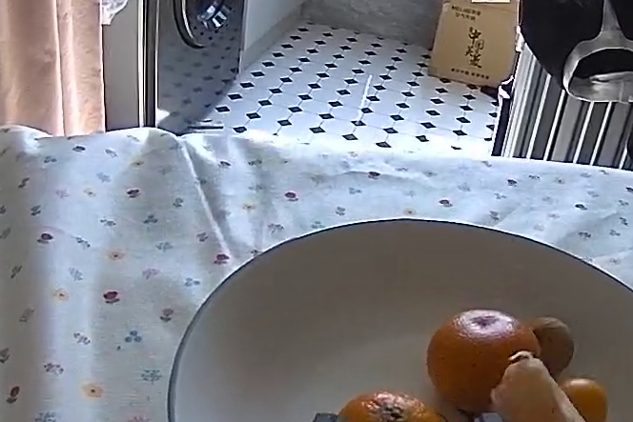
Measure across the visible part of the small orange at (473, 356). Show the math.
Actual size ≈ 4.0 cm
Opposite edges: (439, 393), (512, 317)
Size in pixels = √((512 - 439)² + (393 - 317)²) = 105 px
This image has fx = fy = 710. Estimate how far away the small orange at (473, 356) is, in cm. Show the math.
Distance from the camera = focal length · actual size / size in pixels = 710 · 4.0 / 105 = 27.0 cm
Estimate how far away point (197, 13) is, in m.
1.688
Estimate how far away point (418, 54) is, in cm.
262.3
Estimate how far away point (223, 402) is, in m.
0.232
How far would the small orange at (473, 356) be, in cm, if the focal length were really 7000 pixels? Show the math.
Distance from the camera = focal length · actual size / size in pixels = 7000 · 4.0 / 105 = 266.7 cm
